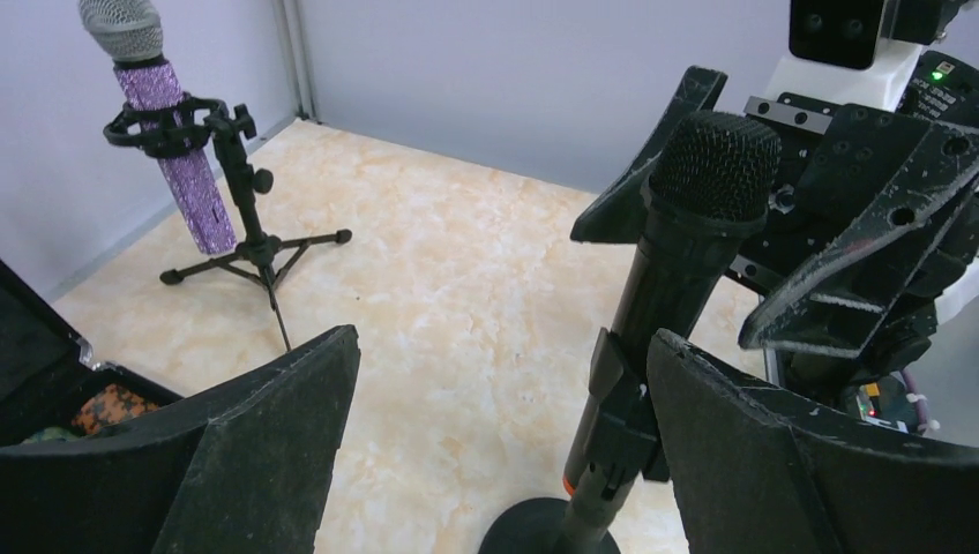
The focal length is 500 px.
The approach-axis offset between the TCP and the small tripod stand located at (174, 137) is 10.7 in.
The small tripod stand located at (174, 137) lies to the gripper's left.
